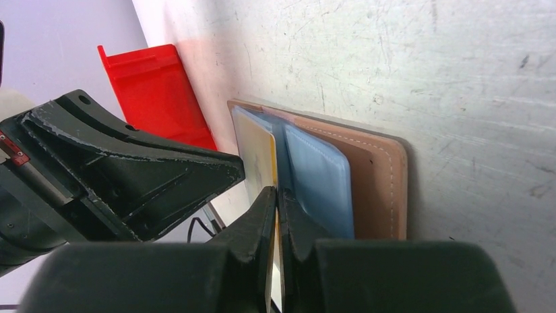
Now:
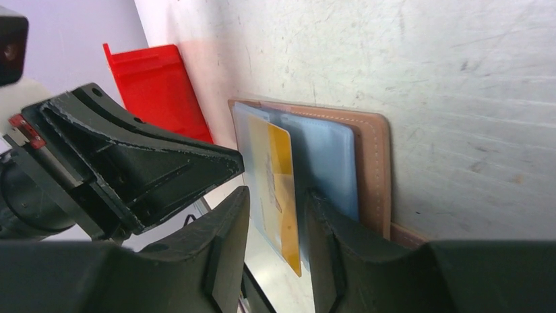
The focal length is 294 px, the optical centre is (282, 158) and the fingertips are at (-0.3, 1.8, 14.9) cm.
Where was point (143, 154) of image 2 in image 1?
[137, 165]
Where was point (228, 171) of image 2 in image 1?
[229, 178]
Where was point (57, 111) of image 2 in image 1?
[40, 123]
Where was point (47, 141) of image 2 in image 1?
[31, 157]
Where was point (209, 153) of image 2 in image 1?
[208, 160]
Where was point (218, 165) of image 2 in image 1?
[218, 173]
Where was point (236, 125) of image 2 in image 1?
[237, 129]
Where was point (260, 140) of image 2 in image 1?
[263, 146]
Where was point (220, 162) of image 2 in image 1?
[219, 169]
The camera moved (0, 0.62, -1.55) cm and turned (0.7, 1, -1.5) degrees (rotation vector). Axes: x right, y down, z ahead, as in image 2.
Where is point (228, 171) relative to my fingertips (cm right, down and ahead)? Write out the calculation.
In image 1: (229, 178)
Lens distortion: small
Without the rotation = (229, 178) rotated by (-0.7, -1, 1.5) degrees = (223, 180)
Shift in y = 180 − 171 = 9 px, too small to triangulate
Estimated depth ≈ 21.1 cm
Right of the camera = (x − centre x) × depth / focal length = (228 − 282) × 21.1 / 294 = -3.9 cm
Down from the camera = (y − centre y) × depth / focal length = (171 − 158) × 21.1 / 294 = 0.9 cm
From the fingertips = (right, down, depth) − fingertips = (-3.9, 0.9, 21.1) − (-0.3, 1.8, 14.9) = (-3.6, -0.9, 6.2) cm
Is that point where the fingertips would close? no
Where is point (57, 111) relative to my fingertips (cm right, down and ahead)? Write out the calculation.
In image 1: (40, 123)
Lens distortion: small
Without the rotation = (40, 123) rotated by (-0.7, -1, 1.5) degrees = (33, 120)
Shift in x = 33 − 57 = -24 px
Pixels from centre = 33 − 282 = -249 px
Depth = (focal length × move right − pixels from centre × move ahead) / shift = (294 × 0 − (-249) × (-1.55)) / (-24) = (0 − 385.95) / (-24) = -385.95 / (-24) = 16.1 cm
Right of the camera ≈ -12.5 cm
Down from the camera ≈ -2.6 cm
From the fingertips = (right, down, depth) − fingertips = (-12.5, -2.6, 16.1) − (-0.3, 1.8, 14.9) = (-12.2, -4.4, 1.2) cm
Is that point where the fingertips would close? no
